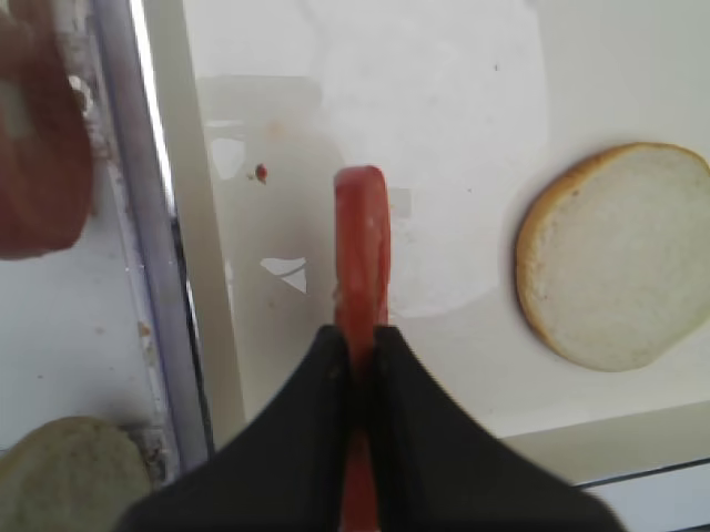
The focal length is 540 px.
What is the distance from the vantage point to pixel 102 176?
0.18 metres

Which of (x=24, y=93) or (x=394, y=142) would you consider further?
(x=394, y=142)

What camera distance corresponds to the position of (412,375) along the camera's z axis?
93 millimetres

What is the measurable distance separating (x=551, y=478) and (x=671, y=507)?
0.25 meters

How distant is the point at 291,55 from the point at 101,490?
149mm

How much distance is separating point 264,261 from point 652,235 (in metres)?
0.14

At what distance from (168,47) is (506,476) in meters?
0.16

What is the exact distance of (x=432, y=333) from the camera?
0.697ft

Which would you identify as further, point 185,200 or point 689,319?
point 689,319

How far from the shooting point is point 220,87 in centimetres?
18.0

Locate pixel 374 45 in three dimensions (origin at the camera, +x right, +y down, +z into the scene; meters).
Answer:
(0.006, -0.066, 0.184)

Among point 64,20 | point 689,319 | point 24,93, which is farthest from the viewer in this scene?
point 689,319

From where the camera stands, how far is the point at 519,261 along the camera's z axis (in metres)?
0.20

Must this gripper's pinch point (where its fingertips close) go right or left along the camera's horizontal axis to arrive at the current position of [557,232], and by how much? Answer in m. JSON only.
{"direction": "right", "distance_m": 0.071}

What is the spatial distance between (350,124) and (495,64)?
0.06 metres

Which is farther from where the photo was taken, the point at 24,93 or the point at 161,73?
the point at 161,73

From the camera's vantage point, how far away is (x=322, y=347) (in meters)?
0.10

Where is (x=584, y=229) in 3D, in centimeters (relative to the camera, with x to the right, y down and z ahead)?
(8.2, -0.4, 19.7)

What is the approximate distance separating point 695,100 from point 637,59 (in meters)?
0.03

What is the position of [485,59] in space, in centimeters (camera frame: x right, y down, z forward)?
(4.5, -6.3, 19.0)

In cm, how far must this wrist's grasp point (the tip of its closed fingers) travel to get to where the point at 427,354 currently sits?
9.9

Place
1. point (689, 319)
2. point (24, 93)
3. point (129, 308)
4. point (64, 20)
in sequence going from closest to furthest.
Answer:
point (24, 93), point (64, 20), point (129, 308), point (689, 319)

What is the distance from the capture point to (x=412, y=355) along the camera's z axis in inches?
3.99

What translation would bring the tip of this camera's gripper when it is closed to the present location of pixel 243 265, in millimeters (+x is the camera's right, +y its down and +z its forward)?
(-42, -19, 74)

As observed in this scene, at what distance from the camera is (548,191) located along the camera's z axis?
200 mm

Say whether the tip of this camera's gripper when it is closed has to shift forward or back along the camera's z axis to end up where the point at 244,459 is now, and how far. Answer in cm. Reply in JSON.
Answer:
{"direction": "back", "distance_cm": 5.3}

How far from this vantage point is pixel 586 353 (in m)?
0.21
